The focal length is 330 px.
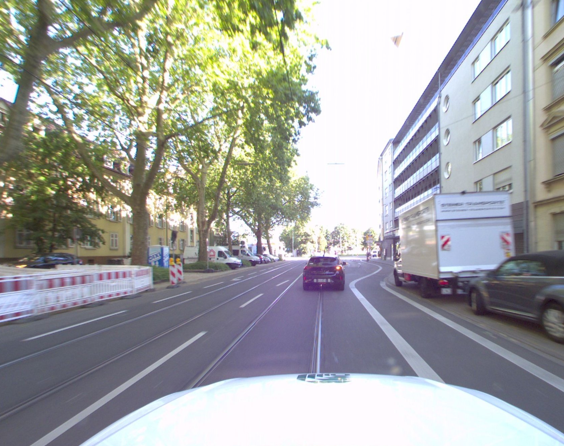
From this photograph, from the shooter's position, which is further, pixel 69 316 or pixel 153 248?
pixel 153 248

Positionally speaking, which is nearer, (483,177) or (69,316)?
(69,316)

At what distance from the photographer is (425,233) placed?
9726 mm

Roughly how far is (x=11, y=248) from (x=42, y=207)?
5.08 metres

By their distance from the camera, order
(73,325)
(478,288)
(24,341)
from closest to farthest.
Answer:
(24,341), (478,288), (73,325)

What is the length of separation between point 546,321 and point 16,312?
11.3m

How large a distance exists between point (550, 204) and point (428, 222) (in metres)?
9.10

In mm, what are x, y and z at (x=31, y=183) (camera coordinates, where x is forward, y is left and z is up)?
(27998, 19067, 2859)

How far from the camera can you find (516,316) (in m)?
5.78

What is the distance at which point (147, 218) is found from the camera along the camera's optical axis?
2069cm

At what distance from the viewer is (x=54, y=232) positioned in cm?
2628

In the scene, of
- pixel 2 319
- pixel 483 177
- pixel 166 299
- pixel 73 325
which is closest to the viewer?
pixel 73 325

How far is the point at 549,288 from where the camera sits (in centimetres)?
488

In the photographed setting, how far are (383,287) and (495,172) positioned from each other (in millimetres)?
11462

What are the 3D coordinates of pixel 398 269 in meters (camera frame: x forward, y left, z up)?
(13.94, -5.28, -2.08)

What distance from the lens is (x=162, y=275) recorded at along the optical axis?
19.5 metres

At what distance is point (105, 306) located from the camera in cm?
1084

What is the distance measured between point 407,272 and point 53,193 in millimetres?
23970

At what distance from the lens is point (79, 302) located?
34.1ft

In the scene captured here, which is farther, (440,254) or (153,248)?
(153,248)

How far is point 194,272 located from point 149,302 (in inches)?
714

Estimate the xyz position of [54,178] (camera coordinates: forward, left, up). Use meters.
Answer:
(26.13, 16.24, 3.02)

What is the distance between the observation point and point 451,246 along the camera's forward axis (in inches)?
323
